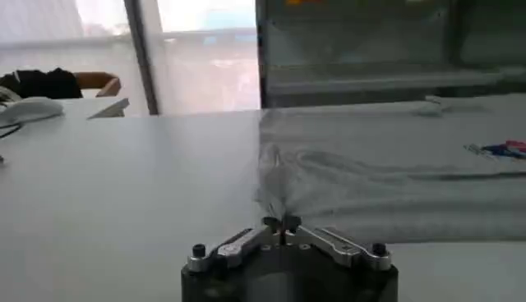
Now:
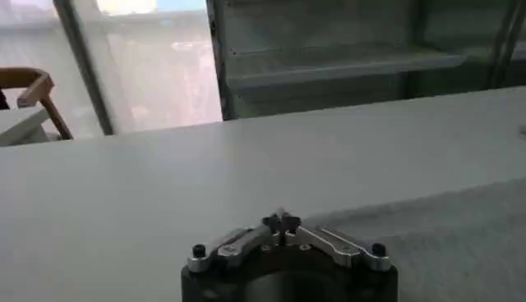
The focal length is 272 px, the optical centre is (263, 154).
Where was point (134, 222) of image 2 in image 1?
[207, 159]
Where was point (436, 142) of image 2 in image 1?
[439, 128]
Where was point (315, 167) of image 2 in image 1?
[337, 138]
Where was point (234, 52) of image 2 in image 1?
[275, 65]
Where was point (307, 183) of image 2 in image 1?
[330, 146]
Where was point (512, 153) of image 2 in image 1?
[501, 137]
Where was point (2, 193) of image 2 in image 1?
[116, 141]
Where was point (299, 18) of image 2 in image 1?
[338, 36]
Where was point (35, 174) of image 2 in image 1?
[133, 132]
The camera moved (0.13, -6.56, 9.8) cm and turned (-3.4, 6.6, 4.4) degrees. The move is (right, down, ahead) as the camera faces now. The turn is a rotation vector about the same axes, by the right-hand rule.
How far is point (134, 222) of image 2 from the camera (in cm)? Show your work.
In image 1: (207, 159)
Lens distortion: small
Without the rotation = (207, 159) rotated by (3.4, -6.6, -4.4) degrees = (173, 148)
Parallax in y = 148 - 222 = -74 px
Pixels from centre = 148 - 154 = -6 px
Depth = (focal length * move down - pixels from centre * move ahead) / parallax = (272 * (-6.56) - (-6) * 9.8) / (-74) = (-1784.32 - (-58.8)) / (-74) = -1725.52 / (-74) = 23.3 cm
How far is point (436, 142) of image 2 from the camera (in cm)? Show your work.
In image 1: (439, 128)
Lens distortion: small
Without the rotation = (439, 128) rotated by (3.4, -6.6, -4.4) degrees = (396, 102)
Parallax in x = 396 - 436 = -40 px
Pixels from centre = 396 - 263 = 133 px
Depth = (focal length * move right - pixels from centre * move ahead) / parallax = (272 * 0.13 - 133 * 9.8) / (-40) = (35.36 - 1303.4) / (-40) = -1268.04 / (-40) = 31.7 cm
